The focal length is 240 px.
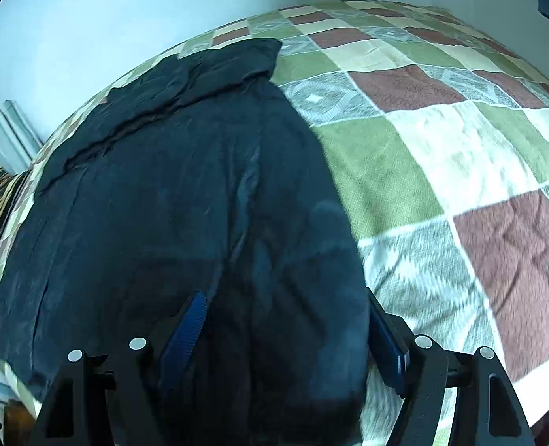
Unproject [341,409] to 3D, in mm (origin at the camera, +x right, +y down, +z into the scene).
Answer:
(27, 77, 76)

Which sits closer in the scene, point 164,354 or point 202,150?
point 164,354

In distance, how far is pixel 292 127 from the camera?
0.581ft

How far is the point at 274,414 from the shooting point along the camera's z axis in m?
0.081

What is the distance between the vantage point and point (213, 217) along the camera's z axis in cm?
14.6

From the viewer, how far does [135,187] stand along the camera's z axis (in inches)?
7.35

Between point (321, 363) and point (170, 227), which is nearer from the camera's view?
point (321, 363)

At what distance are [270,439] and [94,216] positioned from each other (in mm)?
230

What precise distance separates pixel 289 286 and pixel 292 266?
0.034ft

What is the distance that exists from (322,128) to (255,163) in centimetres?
6.6

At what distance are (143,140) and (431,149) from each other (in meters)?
0.276

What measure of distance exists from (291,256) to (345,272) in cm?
2.8

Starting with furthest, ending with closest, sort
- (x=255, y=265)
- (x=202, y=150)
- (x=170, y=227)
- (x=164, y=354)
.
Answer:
(x=202, y=150)
(x=170, y=227)
(x=255, y=265)
(x=164, y=354)

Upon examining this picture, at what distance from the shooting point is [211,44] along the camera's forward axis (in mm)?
458

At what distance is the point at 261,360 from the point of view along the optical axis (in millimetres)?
97

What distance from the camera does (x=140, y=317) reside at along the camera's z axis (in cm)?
12.4

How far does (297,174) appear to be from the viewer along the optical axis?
149 millimetres

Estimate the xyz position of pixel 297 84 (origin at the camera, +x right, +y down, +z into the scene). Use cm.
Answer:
(2.5, -15.7, 24.2)

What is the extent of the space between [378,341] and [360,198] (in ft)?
0.272

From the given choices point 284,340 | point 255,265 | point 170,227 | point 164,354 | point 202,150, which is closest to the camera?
point 164,354

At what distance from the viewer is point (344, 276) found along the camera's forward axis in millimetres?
103

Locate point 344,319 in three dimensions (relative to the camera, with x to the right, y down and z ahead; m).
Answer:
(0.029, 0.039, 0.091)
